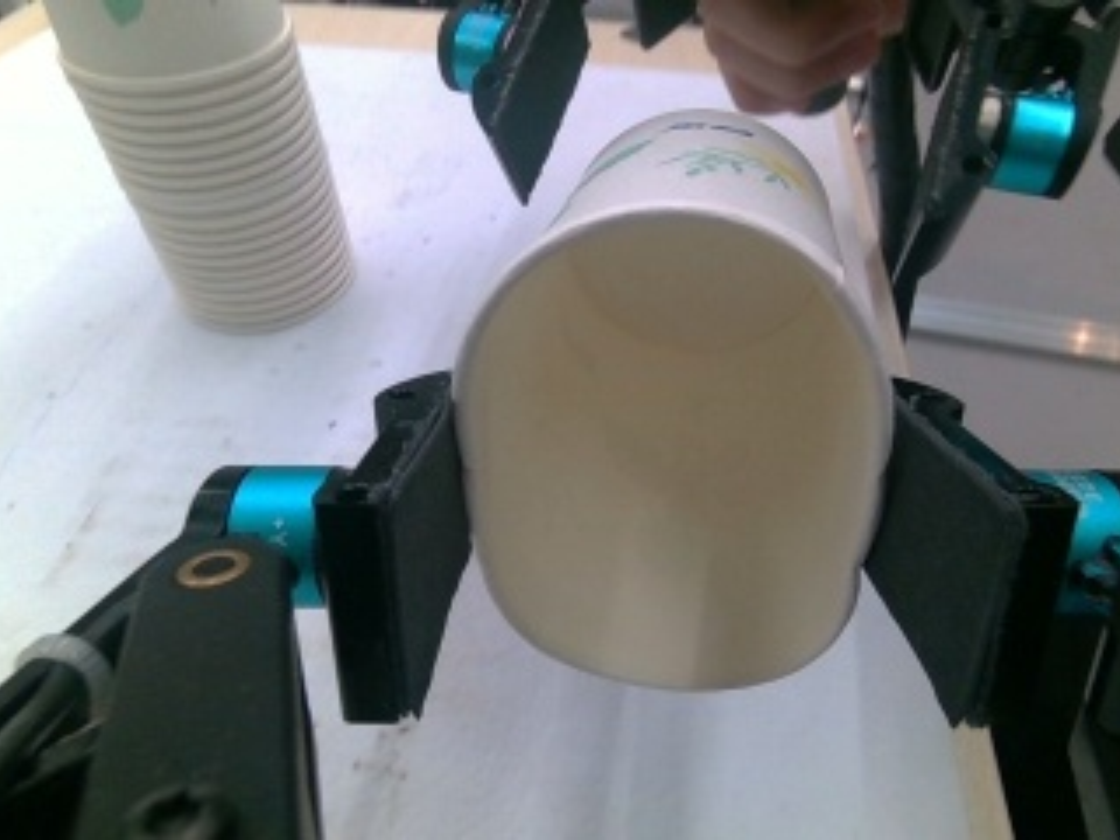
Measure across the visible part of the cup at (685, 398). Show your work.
Actual span ≈ 5.2 cm
Endpoints: (452, 391), (889, 405)
Apparent span = √((889 - 452)² + (405 - 391)²) = 437 px
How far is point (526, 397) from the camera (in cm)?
11.2
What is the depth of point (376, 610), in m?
0.078
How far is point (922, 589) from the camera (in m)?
0.086
